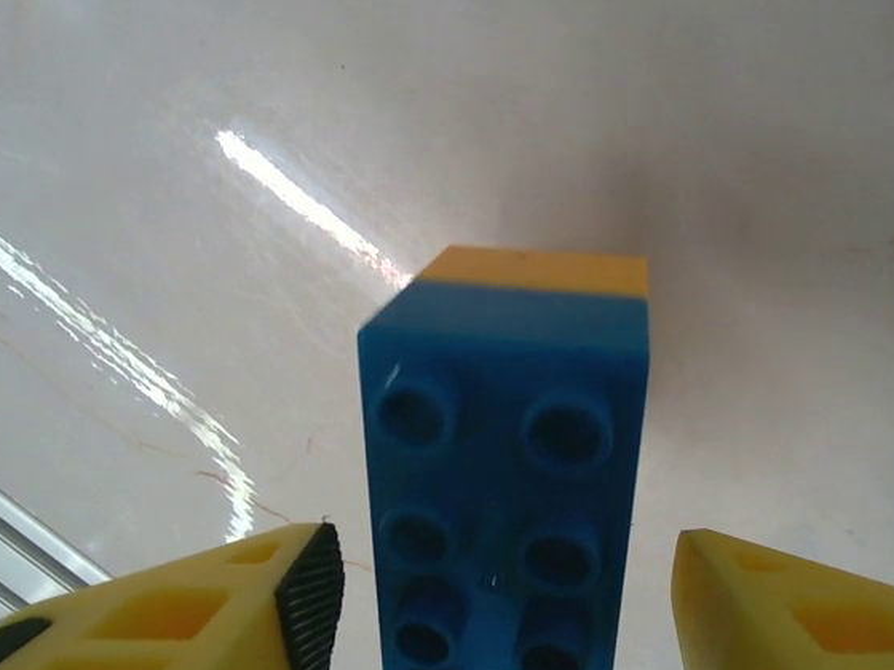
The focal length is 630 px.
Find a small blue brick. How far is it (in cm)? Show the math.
Position in the image: (505, 394)
Opposite edges: (371, 496), (632, 496)
Apparent size = 632 − 371 = 261 px
Real size ≈ 2.9 cm
Distance = focal length × real size ÷ apparent size = 630 × 2.9 ÷ 261 = 7.0 cm
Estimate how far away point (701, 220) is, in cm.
13.0
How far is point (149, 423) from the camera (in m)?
0.180
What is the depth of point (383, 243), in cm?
14.5
